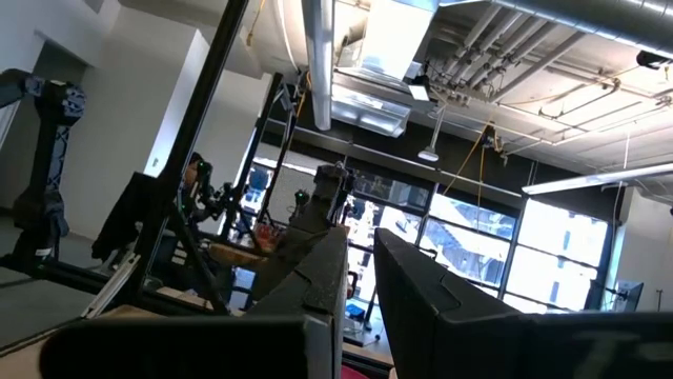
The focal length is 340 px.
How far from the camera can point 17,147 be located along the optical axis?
11.142 feet

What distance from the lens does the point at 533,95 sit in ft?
10.778

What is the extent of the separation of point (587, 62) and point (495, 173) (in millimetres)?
1874

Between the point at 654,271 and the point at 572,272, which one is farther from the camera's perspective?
the point at 572,272

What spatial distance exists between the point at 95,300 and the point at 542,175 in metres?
4.844

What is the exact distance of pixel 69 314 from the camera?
2.052 ft

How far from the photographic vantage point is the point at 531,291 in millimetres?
4066

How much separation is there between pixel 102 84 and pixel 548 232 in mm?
5404

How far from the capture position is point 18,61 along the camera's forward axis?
10.435 ft

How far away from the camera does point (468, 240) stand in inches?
170.80

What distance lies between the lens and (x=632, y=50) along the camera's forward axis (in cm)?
246.2

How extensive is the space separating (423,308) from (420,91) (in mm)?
3692

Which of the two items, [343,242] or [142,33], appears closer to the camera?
[343,242]

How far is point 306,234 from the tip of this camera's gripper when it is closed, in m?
0.414

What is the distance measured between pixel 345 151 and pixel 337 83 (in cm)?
100.1

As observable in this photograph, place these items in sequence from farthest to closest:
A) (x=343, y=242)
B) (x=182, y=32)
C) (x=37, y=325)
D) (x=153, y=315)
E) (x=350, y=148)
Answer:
(x=350, y=148) → (x=182, y=32) → (x=153, y=315) → (x=37, y=325) → (x=343, y=242)

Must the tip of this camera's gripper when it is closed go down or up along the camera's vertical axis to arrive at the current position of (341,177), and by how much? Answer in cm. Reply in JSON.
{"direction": "up", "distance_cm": 4.1}

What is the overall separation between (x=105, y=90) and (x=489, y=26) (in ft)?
12.512

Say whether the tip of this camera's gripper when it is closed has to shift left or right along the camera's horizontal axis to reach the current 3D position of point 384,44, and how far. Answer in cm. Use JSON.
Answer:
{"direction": "right", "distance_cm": 40.5}

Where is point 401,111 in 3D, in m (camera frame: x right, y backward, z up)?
(0.765, -4.028, 0.920)

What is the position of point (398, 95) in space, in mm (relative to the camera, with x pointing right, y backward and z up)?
(701, -3876, 1064)

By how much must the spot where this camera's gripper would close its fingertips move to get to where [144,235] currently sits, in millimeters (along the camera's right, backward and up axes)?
(-431, -638, -82)

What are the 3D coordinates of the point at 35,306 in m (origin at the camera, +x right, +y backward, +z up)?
(-0.545, -0.615, -0.213)

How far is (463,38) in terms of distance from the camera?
9.684ft

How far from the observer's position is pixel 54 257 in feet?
2.635

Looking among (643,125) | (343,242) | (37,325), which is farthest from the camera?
(643,125)
